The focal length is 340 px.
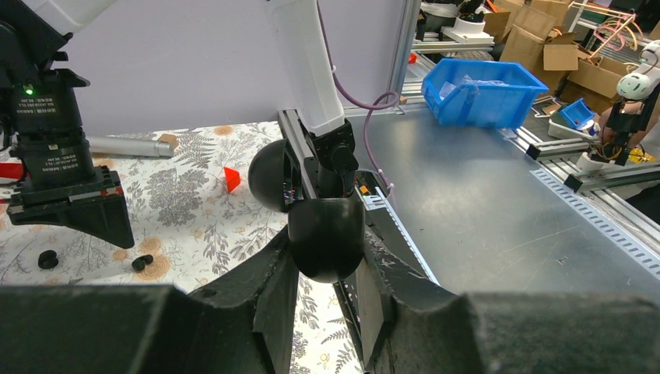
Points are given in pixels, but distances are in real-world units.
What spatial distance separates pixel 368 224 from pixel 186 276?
0.903 feet

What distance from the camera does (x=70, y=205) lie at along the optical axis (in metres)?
0.35

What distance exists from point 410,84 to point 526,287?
27.03 inches

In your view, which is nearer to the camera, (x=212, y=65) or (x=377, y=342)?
(x=377, y=342)

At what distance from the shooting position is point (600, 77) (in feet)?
8.83

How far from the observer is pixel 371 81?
2.746 ft

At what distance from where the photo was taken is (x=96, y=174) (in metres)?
0.38

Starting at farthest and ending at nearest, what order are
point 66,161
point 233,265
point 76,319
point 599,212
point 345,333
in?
1. point 599,212
2. point 233,265
3. point 345,333
4. point 66,161
5. point 76,319

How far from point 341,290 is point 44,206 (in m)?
0.35

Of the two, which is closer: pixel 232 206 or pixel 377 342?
pixel 377 342

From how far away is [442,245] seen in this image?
1.706ft

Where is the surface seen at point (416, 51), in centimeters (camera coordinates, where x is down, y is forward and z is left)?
(-51.8, 123.9, -31.4)

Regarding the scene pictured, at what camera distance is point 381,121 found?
80.5 cm

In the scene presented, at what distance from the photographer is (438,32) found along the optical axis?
133.1 cm

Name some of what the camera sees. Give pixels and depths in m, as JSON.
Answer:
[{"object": "black charging case", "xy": [324, 226], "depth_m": 0.094}]

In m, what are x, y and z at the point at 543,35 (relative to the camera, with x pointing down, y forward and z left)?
(-1.244, 2.657, -1.702)

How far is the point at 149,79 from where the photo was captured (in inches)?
26.62

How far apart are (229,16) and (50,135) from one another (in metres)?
0.44
